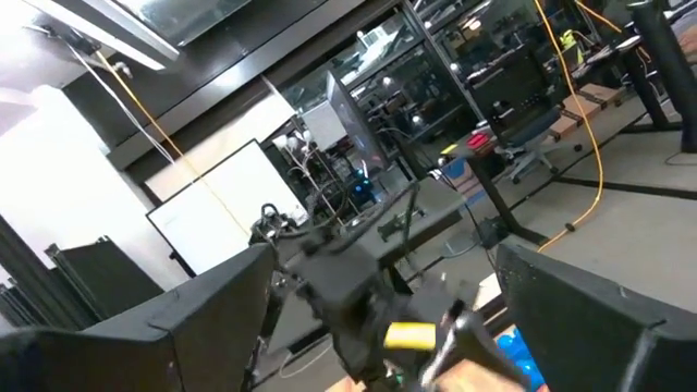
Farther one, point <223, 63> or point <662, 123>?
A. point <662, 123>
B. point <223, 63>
B

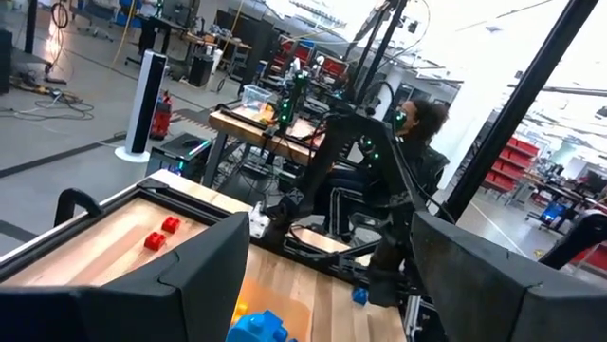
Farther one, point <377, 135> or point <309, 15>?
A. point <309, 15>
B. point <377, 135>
A

